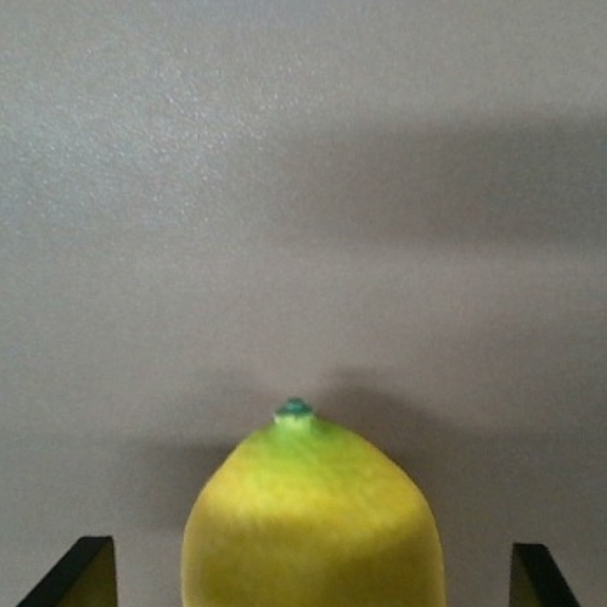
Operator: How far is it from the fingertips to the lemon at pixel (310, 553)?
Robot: 1.4 inches
